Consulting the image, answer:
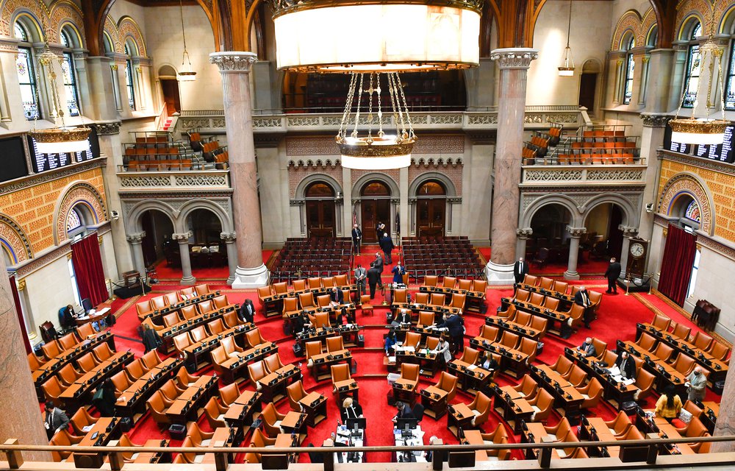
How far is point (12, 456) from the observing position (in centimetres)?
427

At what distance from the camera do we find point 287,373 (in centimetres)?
1140

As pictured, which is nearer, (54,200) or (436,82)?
(54,200)

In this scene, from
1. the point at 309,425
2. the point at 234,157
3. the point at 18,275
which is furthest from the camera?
the point at 234,157

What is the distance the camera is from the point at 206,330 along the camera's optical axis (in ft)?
45.9

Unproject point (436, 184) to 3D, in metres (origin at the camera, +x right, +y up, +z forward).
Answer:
(3.05, 2.26, 21.75)

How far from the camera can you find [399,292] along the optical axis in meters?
15.1

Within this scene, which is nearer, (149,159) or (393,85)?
(393,85)

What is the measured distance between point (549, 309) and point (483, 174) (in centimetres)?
836

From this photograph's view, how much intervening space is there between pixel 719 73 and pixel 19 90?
18855 mm

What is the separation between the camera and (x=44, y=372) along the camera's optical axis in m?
11.3

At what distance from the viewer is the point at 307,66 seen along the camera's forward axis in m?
1.91

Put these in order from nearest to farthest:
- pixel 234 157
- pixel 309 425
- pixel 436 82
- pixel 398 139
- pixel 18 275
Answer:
1. pixel 398 139
2. pixel 309 425
3. pixel 18 275
4. pixel 234 157
5. pixel 436 82

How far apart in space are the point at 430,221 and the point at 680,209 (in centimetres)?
953

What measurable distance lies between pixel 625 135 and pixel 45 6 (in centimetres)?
2084

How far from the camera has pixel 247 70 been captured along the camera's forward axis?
15.5 m

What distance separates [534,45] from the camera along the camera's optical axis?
69.1 feet

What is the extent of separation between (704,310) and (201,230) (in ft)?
61.7

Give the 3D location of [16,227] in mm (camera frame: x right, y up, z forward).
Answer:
(-9102, 219, 12727)

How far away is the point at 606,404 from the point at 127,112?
18.5m

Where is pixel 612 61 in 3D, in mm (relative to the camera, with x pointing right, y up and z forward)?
(10389, 7367, 20797)

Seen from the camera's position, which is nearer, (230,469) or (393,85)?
(230,469)

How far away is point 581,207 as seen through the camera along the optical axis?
1752 cm
